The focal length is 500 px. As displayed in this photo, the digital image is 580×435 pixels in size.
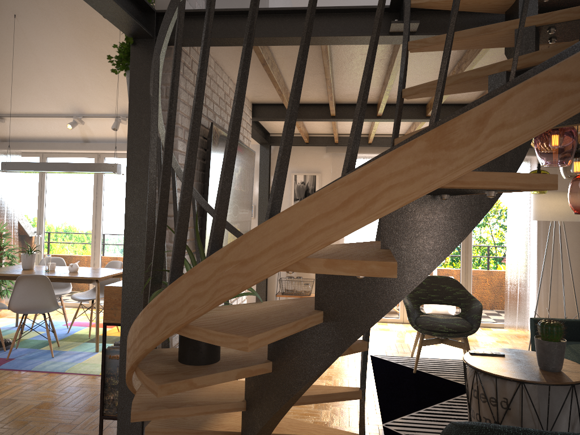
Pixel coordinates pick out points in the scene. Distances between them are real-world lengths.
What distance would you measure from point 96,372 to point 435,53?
12.4 ft

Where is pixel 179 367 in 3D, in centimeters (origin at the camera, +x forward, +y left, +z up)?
(182, 40, -62)

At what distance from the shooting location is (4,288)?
23.3ft

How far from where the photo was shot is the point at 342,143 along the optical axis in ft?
21.6

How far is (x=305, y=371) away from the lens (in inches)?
70.8

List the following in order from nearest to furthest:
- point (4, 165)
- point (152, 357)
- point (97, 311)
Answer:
point (152, 357) < point (97, 311) < point (4, 165)

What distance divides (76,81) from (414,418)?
542cm

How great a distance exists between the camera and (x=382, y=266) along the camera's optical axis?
1.25m

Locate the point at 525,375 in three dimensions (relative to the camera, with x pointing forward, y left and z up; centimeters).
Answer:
(271, -127, -97)

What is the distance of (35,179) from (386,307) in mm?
7082

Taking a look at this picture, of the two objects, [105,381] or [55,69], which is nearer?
[105,381]

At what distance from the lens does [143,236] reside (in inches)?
103

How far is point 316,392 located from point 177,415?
61 centimetres

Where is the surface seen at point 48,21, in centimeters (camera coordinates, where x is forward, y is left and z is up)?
(570, 274, 199)

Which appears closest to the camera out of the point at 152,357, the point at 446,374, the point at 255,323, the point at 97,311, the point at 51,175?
the point at 255,323

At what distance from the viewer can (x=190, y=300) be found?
57.9 inches

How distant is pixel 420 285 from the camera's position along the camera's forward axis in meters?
5.26

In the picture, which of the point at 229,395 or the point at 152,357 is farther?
the point at 229,395

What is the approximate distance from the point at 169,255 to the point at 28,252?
360 centimetres

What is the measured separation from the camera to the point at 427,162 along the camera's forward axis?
48.1 inches

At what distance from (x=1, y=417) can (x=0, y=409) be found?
17 centimetres

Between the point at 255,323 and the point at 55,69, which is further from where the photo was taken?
the point at 55,69

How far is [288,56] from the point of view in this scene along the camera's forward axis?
3354 mm
